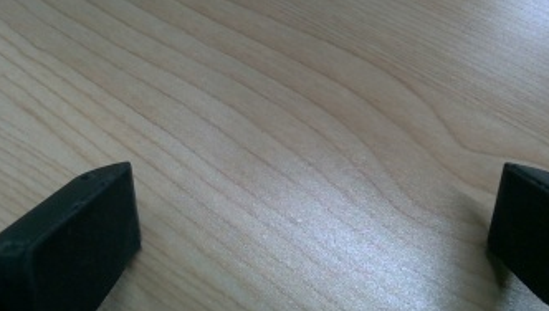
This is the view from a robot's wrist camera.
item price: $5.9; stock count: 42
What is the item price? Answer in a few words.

$5.9

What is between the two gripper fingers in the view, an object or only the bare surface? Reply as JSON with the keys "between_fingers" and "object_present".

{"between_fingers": "bare surface", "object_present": false}

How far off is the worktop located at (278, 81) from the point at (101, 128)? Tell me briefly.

Best guess: 5.9 cm.

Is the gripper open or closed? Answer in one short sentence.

The gripper is open.

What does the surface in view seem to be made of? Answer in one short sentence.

It seems to be made of wood, or a wood-effect laminate.

